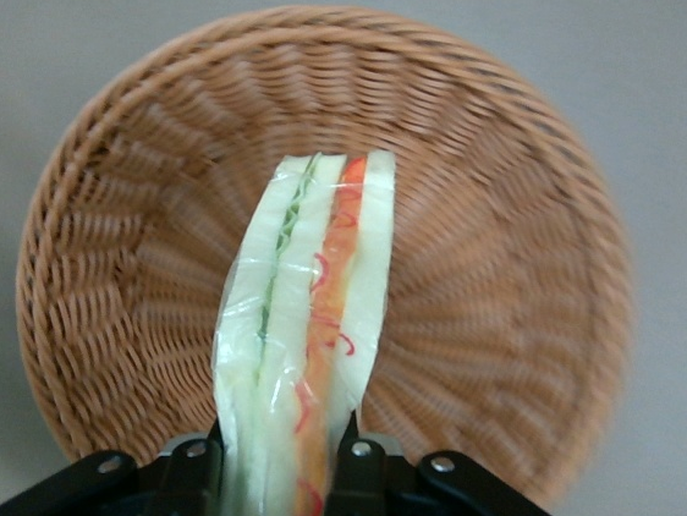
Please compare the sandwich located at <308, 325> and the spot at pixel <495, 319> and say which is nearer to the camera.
sandwich located at <308, 325>
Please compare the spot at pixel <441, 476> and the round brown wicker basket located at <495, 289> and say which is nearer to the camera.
spot at pixel <441, 476>
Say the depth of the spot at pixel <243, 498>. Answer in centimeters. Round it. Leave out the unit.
12
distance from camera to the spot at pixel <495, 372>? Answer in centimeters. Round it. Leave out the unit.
27
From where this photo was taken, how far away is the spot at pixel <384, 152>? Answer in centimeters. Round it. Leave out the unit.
18
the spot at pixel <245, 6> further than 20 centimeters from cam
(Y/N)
Y
